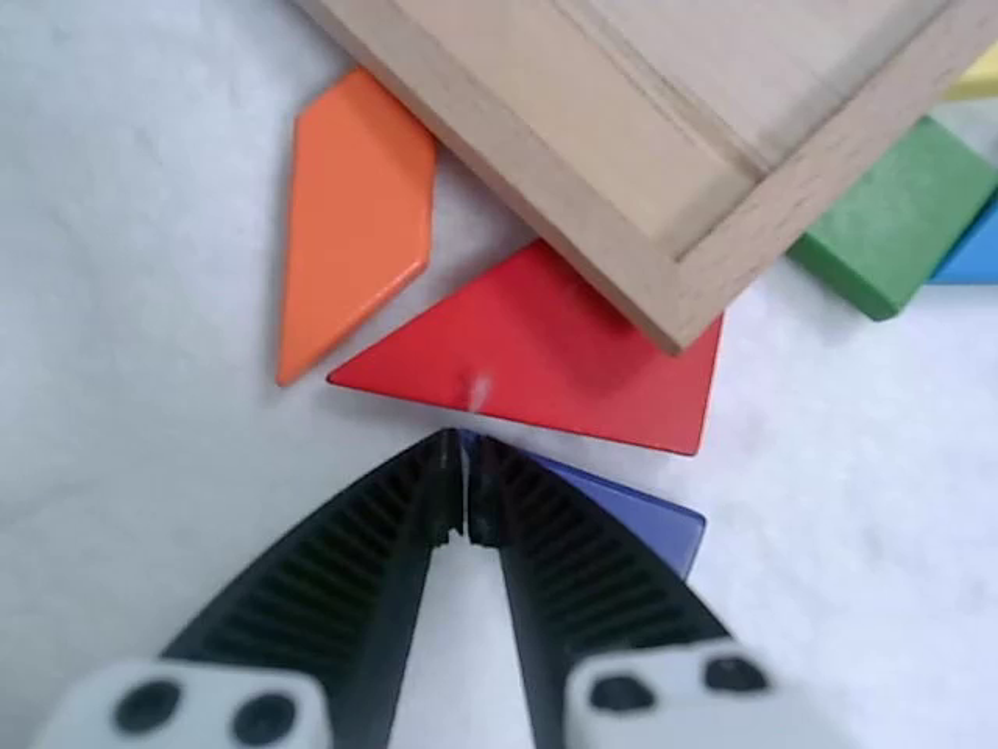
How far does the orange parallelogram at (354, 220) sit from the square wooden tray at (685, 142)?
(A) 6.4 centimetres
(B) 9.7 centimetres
A
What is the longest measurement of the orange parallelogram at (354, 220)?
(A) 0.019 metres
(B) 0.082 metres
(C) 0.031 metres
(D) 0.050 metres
D
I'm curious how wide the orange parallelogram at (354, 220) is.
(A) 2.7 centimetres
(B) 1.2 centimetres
A
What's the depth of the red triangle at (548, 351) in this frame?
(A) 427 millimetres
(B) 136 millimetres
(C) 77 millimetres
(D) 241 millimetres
B
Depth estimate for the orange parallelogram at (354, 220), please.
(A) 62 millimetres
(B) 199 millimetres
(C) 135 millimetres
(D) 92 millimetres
C
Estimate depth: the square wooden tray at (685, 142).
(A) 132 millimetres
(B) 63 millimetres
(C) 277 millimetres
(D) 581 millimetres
A
